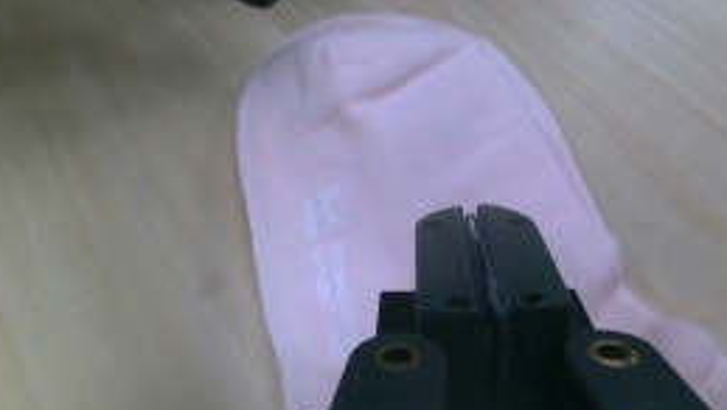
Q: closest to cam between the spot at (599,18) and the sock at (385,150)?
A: the sock at (385,150)
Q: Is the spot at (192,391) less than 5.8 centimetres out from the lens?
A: no
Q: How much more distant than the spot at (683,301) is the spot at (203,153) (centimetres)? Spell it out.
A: four centimetres
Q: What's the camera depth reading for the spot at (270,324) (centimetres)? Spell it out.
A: fourteen centimetres
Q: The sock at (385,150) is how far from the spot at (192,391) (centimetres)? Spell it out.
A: eight centimetres
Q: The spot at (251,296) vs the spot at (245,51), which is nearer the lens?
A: the spot at (251,296)
